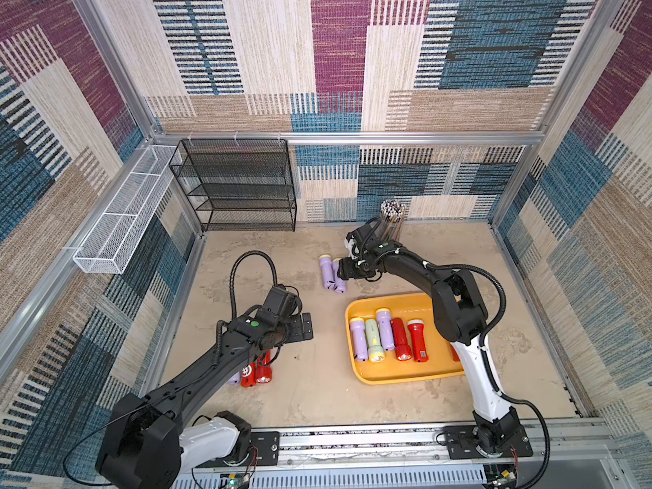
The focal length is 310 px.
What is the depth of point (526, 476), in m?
0.71
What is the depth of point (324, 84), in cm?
85.0
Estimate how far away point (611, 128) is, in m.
0.73
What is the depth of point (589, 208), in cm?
80.1
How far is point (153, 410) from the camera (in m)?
0.42
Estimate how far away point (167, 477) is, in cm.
43.0
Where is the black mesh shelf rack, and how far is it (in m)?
(231, 182), 1.110 m
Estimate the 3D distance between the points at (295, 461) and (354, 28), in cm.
104.9
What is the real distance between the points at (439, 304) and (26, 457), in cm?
81.6
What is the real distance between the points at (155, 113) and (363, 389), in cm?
98.7
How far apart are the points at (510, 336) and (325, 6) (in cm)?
100.6
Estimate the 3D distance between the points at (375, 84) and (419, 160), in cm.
31.0
